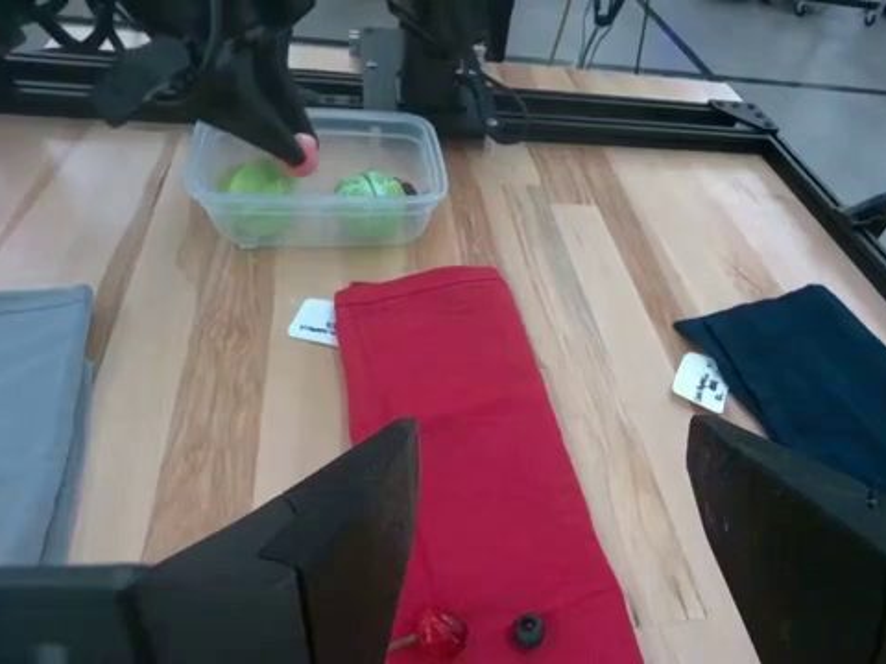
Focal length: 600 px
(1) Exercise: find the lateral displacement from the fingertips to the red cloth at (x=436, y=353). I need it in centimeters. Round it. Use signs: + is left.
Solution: 5
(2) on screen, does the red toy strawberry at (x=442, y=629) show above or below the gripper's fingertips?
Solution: below
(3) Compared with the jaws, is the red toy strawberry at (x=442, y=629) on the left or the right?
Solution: left
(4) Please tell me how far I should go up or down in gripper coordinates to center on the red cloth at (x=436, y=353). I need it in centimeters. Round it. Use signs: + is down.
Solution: 9
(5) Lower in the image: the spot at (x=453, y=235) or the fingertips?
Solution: the fingertips
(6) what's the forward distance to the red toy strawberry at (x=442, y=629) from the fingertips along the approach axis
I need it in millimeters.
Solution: 95
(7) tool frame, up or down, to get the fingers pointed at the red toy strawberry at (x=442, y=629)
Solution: down
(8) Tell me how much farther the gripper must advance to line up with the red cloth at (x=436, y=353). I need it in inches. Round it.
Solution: 10
